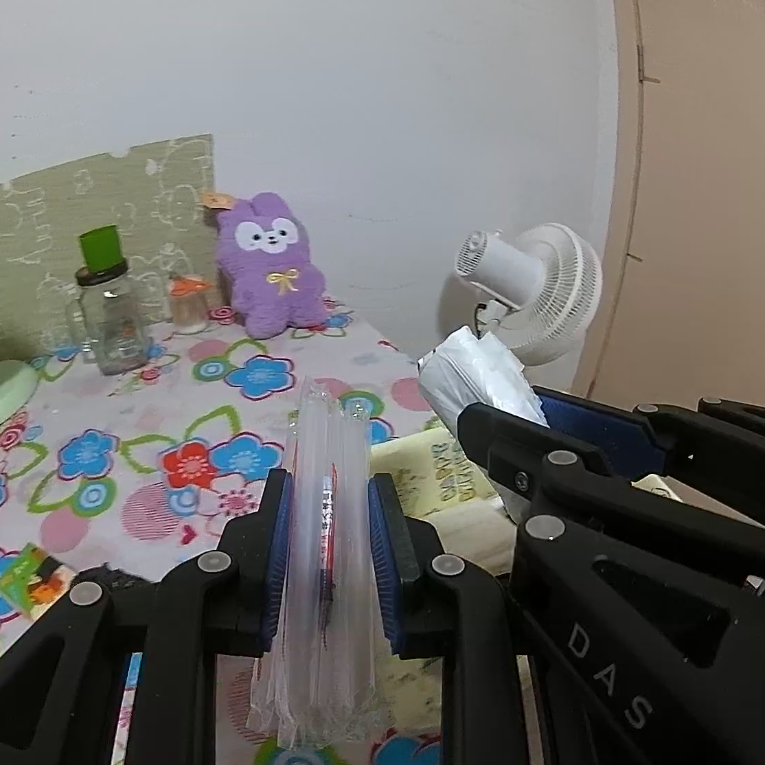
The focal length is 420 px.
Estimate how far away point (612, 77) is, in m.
0.719
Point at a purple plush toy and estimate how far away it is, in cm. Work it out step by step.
Position in the image: (277, 292)
Opposite edges: (229, 277), (309, 252)
Apparent span = sqrt((309 - 229)^2 + (277 - 252)^2) = 84 px
Actual span ≈ 12.0 cm
Depth = focal length * actual span / apparent span = 420 * 12.0 / 84 = 60.0 cm
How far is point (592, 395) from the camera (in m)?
1.189
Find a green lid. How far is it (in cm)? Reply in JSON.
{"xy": [101, 251], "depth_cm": 44.7}
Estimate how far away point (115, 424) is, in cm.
43.0
